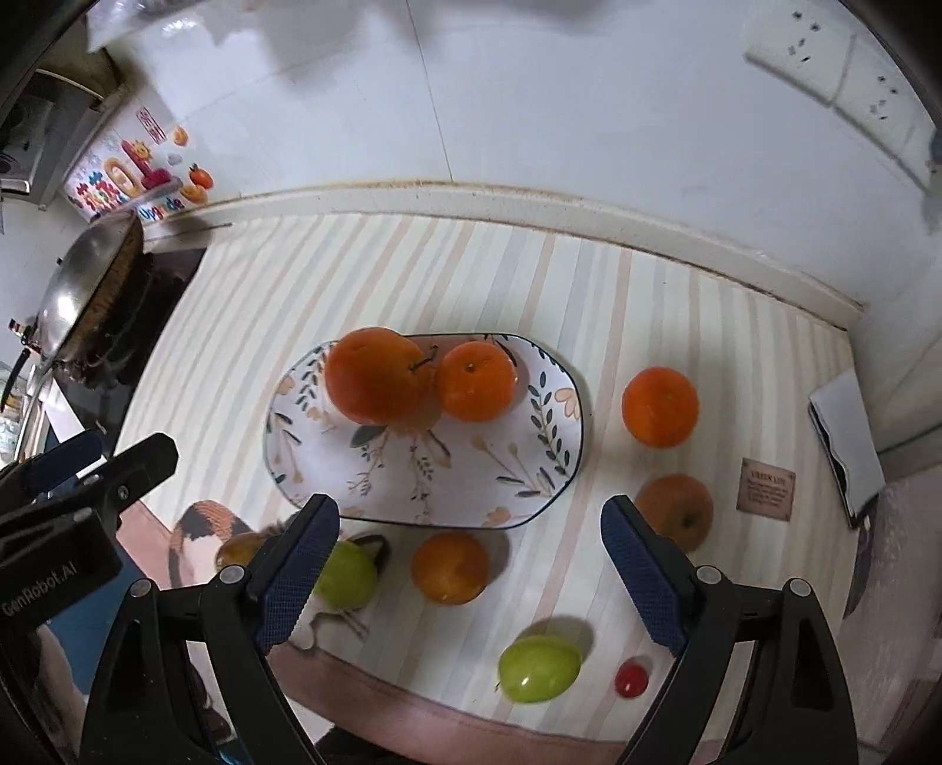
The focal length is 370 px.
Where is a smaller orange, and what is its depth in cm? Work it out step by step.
Pixel: (474, 381)
Opposite edges: (435, 381), (517, 381)
Apparent size = 517 − 435 = 82 px
Real size ≈ 6.0 cm
Distance = focal length × real size / apparent size = 370 × 6.0 / 82 = 27.1 cm
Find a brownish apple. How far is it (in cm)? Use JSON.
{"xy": [677, 509], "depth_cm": 20.2}
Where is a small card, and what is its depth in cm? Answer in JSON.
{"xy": [766, 489], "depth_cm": 24.2}
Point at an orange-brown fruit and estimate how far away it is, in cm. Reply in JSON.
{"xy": [449, 568], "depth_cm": 21.8}
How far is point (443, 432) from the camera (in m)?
0.297
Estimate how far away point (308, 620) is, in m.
0.259
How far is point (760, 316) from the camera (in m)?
0.300
